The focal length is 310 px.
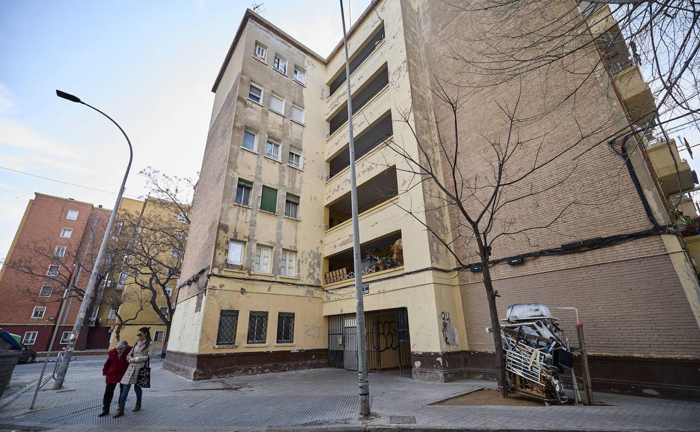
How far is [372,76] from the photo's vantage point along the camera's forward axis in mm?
17375

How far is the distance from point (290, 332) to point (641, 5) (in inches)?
582

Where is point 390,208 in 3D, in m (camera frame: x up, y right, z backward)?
(0.31, 1.78, -13.84)

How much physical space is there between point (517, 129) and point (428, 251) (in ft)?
18.2

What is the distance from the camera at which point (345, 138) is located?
18.1 metres

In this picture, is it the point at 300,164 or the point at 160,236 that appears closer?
the point at 300,164

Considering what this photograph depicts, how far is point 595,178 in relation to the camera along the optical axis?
942cm

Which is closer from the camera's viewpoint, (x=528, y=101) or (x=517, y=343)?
(x=517, y=343)

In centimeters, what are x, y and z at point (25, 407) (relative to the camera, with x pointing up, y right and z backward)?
(-459, -780, -750)

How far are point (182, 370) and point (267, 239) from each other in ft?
20.9

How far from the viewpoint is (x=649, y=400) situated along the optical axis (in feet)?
23.1

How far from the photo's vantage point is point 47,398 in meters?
8.37

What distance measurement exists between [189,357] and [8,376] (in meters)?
5.62

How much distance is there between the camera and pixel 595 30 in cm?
1033

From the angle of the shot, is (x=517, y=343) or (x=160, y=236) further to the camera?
(x=160, y=236)

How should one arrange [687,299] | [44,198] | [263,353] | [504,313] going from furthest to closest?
[44,198] > [263,353] > [504,313] > [687,299]

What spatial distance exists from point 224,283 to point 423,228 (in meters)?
8.50

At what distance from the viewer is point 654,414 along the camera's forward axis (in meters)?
5.72

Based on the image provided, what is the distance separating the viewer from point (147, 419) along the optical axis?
21.2 ft

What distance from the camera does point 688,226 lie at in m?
9.78

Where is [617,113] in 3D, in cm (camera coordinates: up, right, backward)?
(300, 783, -912)

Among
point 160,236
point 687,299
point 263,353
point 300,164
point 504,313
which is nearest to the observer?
point 687,299

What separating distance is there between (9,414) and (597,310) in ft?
47.7
